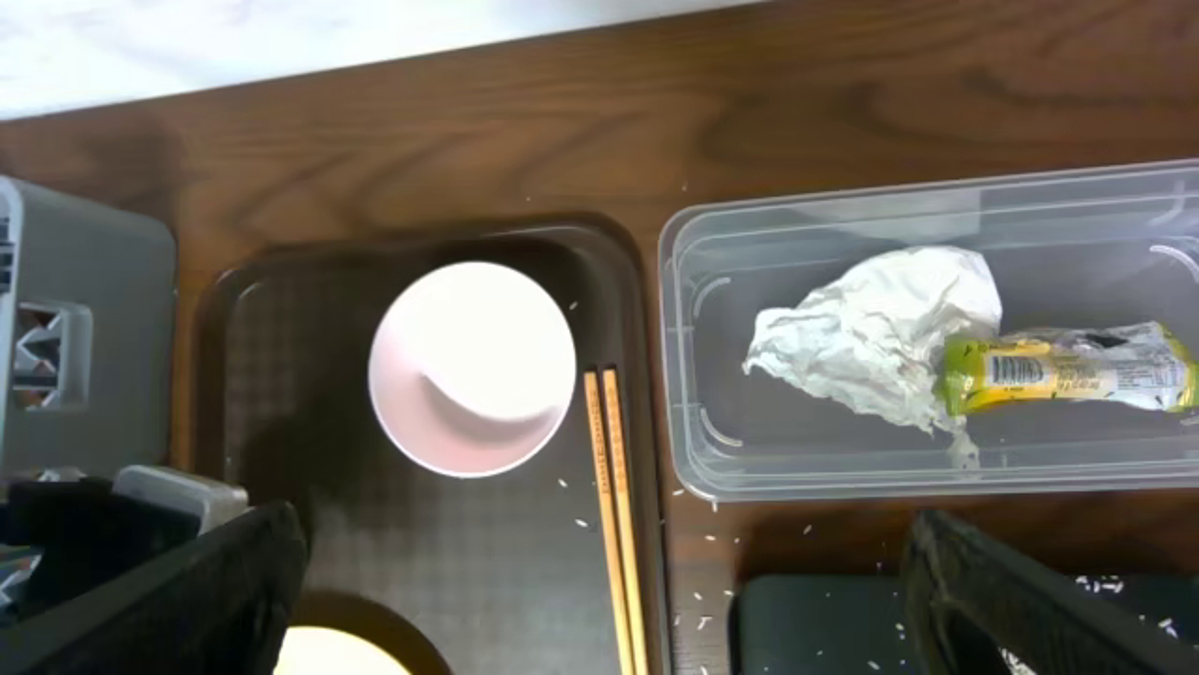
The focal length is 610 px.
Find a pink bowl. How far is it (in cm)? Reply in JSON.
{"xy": [473, 349], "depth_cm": 38.5}
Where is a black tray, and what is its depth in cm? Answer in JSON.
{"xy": [463, 555], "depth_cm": 37.5}
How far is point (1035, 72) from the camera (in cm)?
36.9
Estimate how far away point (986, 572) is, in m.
0.075
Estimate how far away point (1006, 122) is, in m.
0.367
